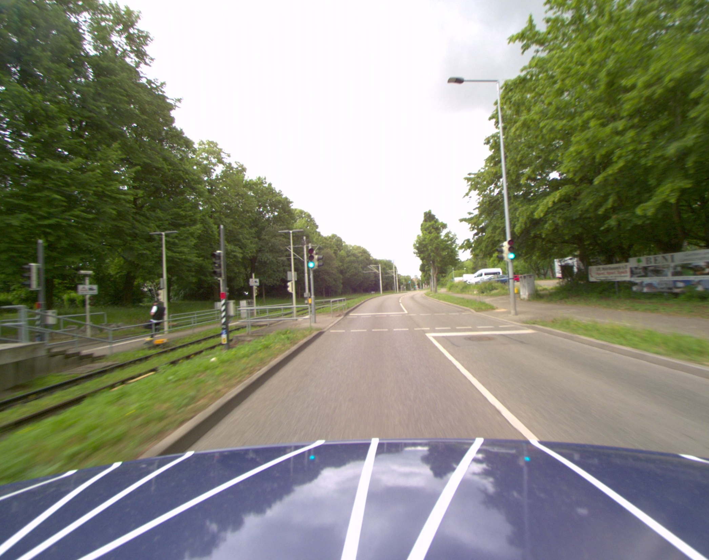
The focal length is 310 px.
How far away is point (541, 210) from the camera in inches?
435

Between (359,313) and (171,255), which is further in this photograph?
(171,255)

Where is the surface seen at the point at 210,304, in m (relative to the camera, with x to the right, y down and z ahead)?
(-15.36, 2.63, 34.59)

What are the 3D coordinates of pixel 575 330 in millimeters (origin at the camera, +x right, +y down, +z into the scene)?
(6305, 1444, 8308)

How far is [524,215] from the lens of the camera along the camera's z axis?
40.4 ft

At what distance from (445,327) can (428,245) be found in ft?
86.1

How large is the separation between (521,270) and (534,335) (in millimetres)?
70421

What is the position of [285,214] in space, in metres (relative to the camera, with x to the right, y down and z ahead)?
(-10.66, -10.30, 50.16)

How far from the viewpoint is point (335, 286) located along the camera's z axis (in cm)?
6740

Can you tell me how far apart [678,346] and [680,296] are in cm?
782

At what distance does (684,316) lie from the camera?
8.93 meters

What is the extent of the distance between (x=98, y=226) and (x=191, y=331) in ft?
26.1

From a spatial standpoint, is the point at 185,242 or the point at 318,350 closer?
the point at 318,350

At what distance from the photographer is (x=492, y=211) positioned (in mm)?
15770

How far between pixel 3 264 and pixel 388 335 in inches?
743

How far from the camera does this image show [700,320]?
8.22m

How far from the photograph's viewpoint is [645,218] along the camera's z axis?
30.2 ft

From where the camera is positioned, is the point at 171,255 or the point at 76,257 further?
the point at 171,255

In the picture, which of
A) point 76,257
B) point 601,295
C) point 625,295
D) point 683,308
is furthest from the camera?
point 76,257

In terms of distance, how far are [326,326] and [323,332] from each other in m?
2.01

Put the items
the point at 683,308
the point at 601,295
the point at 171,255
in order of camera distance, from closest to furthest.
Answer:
the point at 683,308
the point at 601,295
the point at 171,255

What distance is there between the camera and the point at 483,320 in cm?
1312

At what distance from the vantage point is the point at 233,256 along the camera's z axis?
32.3m
